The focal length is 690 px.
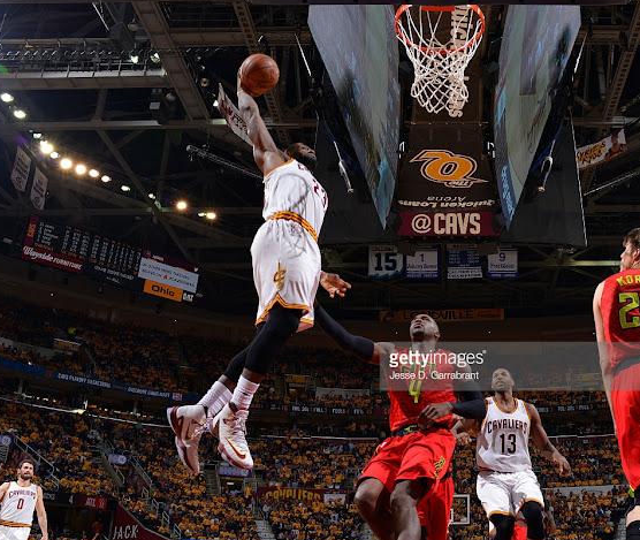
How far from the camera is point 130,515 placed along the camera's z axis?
74.0 feet

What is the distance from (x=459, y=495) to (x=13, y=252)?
1994 centimetres

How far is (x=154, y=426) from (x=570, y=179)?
23.3 meters

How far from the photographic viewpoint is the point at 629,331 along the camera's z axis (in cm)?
367

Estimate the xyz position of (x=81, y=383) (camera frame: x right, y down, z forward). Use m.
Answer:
(-9.94, 4.74, 28.80)

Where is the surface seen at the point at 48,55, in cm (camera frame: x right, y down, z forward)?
(-648, -512, 1651)

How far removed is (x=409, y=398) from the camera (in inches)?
211

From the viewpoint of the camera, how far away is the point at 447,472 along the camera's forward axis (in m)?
5.42

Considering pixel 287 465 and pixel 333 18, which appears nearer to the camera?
pixel 333 18

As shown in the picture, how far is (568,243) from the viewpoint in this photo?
12.5 metres

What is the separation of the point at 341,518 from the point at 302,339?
1336 centimetres

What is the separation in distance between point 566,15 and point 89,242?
19.2 m

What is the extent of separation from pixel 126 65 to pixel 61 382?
17.2 m

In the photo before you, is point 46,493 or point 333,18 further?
point 46,493

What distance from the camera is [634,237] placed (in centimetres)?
396

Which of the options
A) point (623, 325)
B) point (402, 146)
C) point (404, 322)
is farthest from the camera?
point (404, 322)

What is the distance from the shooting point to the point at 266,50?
50.7 ft

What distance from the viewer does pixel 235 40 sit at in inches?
608

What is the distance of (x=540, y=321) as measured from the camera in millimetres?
36234

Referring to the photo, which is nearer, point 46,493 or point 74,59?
point 74,59

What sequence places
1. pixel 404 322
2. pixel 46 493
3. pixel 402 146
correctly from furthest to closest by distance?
pixel 404 322 → pixel 46 493 → pixel 402 146

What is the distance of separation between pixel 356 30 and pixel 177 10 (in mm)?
6494

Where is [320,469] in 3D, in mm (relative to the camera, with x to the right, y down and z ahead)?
(24, 8514, 29720)
